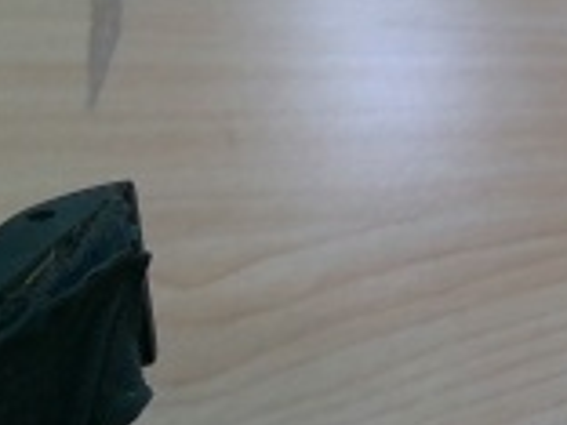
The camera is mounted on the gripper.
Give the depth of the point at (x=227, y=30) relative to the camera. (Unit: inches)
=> 10.2
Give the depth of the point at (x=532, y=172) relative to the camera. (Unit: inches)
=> 8.4
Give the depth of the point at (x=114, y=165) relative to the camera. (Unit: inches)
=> 8.4
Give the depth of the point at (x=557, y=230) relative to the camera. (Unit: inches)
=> 7.7
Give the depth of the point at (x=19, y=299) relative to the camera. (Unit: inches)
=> 2.9
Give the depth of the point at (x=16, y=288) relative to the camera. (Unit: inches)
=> 2.9
